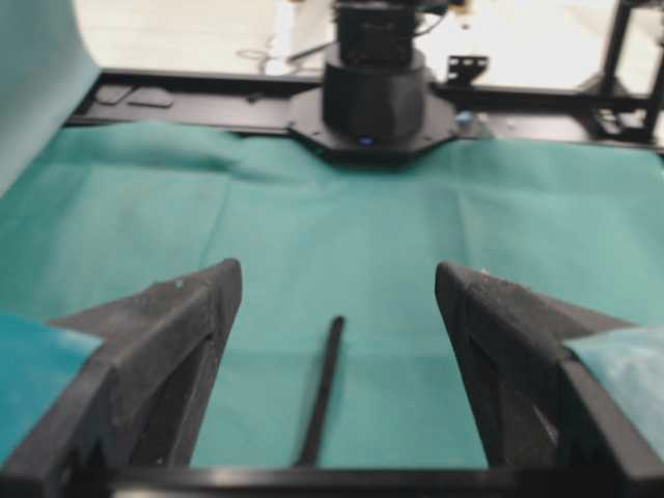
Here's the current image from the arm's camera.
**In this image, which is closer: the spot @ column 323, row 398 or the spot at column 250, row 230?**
the spot @ column 323, row 398

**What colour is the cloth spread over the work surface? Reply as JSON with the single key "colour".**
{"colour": "green"}

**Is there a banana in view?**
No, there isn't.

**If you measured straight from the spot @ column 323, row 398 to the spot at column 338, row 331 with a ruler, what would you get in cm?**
7.2cm

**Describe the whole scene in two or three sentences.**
A camera looks between two dark gripper fingers at a work surface covered with a creased cloth. A thin, dark, stick-like object lies between the fingers. At the far edge, a black round mechanical base stands on a dark frame, with a pale floor and some cables behind it.

